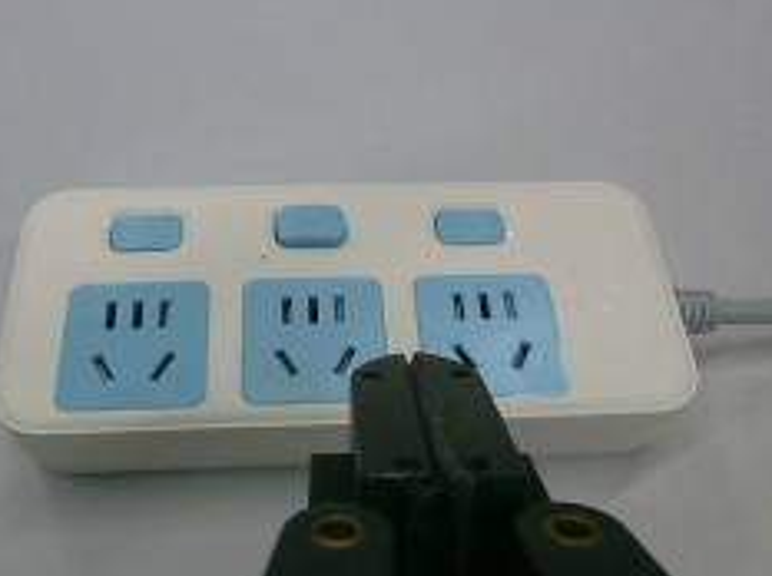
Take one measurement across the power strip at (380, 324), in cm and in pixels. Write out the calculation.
Real span ≈ 16.6 cm
Edges: (3, 332), (679, 318)
Span in pixels = √((679 - 3)² + (332 - 318)²) = 676 px
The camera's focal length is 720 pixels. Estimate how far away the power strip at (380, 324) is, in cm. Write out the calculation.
Distance = focal length · real span / span in pixels = 720 · 16.6 / 676 = 17.7 cm
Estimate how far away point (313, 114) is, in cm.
24.7
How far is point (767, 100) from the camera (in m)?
0.263
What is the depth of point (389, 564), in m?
0.069
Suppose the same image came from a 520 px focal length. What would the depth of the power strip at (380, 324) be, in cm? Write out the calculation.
Distance = focal length · real span / span in pixels = 520 · 16.6 / 676 = 12.8 cm
